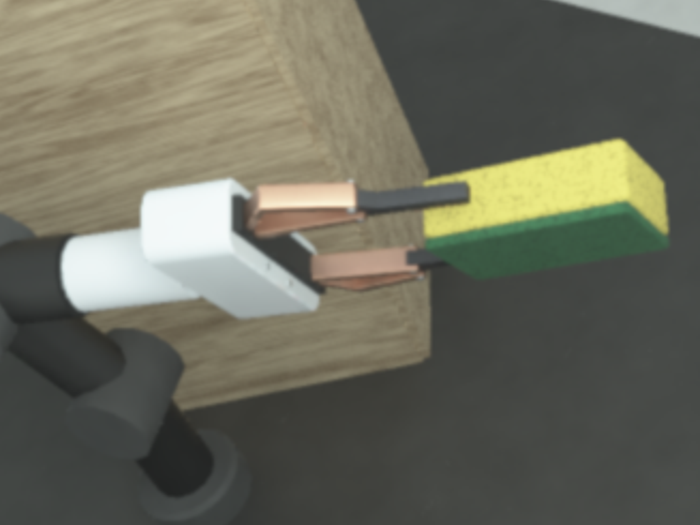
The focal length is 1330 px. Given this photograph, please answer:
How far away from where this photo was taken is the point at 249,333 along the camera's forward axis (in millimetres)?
1056

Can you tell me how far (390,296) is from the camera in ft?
3.348

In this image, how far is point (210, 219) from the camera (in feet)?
2.241

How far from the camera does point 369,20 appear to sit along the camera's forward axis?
1.426 meters

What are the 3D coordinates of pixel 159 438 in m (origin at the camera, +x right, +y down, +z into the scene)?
(-0.141, 0.130, 0.972)

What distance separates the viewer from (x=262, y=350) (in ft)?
3.514

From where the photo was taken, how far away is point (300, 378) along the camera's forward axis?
1.095m

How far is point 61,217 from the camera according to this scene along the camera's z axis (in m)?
0.969

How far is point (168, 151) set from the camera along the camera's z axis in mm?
919

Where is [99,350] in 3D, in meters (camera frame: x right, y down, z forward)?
(-0.178, 0.062, 0.932)

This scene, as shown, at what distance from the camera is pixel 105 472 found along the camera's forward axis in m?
1.114
